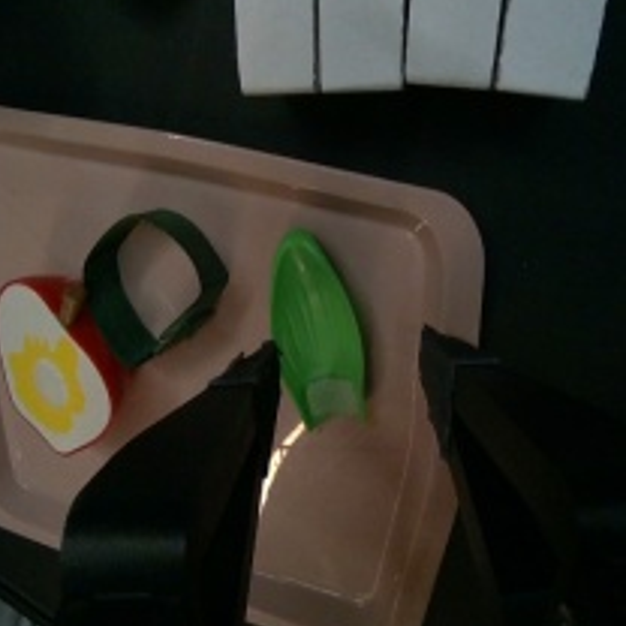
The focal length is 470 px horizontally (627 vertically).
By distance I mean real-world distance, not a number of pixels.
**Question:** Say how far point (x=428, y=561) is from point (x=624, y=58). Roughly is fine.
**Answer:** about 15 cm

**Question:** Between point (x=437, y=109) and point (x=428, y=561), which is nearer the lens?
**Answer:** point (x=437, y=109)

**Question:** Which is closer to the camera if you compare point (x=624, y=58) and point (x=245, y=522)?
**Answer:** point (x=245, y=522)

